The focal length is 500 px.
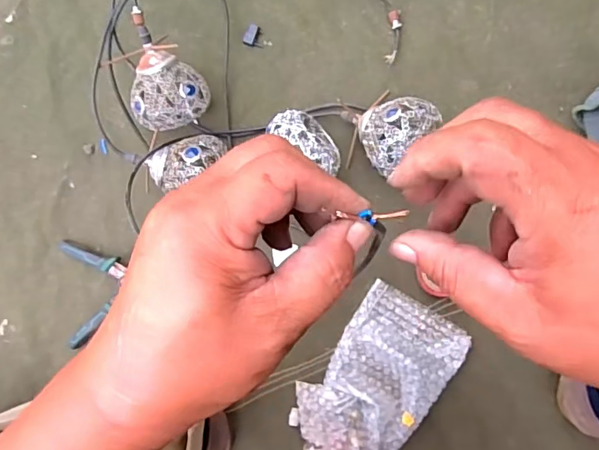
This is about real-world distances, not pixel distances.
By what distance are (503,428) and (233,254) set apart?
1.978 ft

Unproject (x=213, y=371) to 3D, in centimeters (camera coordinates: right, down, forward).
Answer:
(-3.2, 5.3, 18.8)

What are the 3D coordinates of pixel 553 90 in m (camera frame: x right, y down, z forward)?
(0.340, -0.181, 0.672)

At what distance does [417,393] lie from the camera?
654 millimetres

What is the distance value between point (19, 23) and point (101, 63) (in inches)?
9.90

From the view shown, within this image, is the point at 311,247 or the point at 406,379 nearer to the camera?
the point at 311,247

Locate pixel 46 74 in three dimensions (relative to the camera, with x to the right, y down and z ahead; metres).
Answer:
(-0.388, -0.230, 0.753)

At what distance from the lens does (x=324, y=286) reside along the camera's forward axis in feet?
0.652

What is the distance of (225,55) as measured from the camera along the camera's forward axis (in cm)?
70.9

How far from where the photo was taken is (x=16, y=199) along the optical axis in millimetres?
742

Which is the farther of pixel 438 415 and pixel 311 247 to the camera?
pixel 438 415

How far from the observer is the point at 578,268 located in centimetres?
17.0

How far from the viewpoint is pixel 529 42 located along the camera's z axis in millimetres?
673

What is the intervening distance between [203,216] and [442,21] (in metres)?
0.620

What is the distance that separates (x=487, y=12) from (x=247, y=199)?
0.631 m

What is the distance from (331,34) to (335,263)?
0.581 m

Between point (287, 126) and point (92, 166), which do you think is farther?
point (92, 166)

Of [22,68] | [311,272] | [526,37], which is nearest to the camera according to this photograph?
[311,272]

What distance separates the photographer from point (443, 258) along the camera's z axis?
8.36 inches

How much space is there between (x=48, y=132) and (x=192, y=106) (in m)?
0.257

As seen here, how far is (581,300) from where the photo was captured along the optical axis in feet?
0.569

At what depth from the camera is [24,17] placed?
0.767 metres

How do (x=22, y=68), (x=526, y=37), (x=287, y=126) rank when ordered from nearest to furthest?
(x=287, y=126)
(x=526, y=37)
(x=22, y=68)
